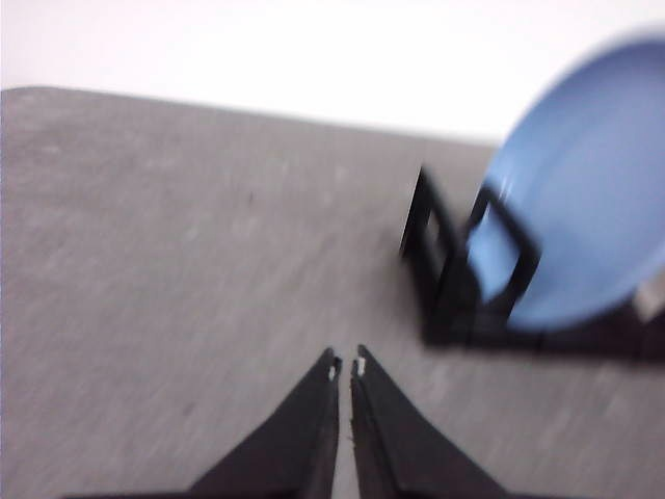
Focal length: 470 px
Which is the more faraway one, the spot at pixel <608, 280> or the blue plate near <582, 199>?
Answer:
blue plate near <582, 199>
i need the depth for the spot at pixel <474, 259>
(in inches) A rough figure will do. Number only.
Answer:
15
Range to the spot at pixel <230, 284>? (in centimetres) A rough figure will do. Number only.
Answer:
34
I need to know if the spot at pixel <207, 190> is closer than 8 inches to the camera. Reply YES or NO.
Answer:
NO
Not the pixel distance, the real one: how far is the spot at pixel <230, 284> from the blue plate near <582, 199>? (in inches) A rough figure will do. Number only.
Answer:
10
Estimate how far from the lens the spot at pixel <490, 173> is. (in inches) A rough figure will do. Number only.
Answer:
16
